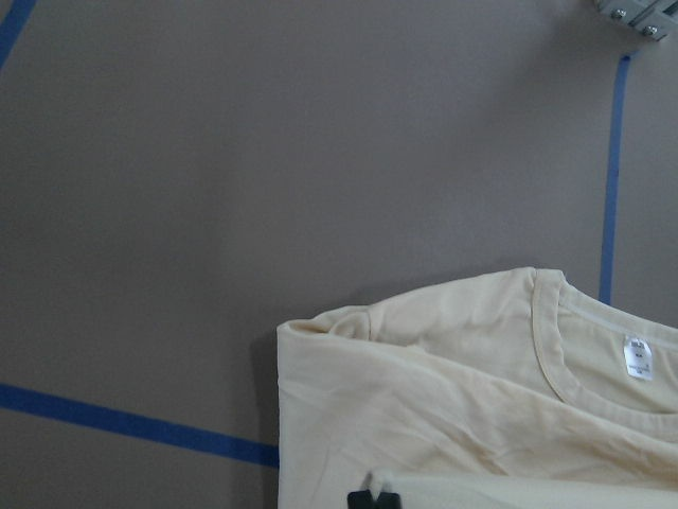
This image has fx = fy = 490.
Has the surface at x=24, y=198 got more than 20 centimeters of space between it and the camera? Yes.
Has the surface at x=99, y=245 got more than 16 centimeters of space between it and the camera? Yes.
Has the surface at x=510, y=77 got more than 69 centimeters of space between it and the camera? No.
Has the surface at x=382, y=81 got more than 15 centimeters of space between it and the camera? Yes.
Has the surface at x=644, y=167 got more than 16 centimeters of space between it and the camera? Yes.
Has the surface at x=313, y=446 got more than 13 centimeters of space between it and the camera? Yes.
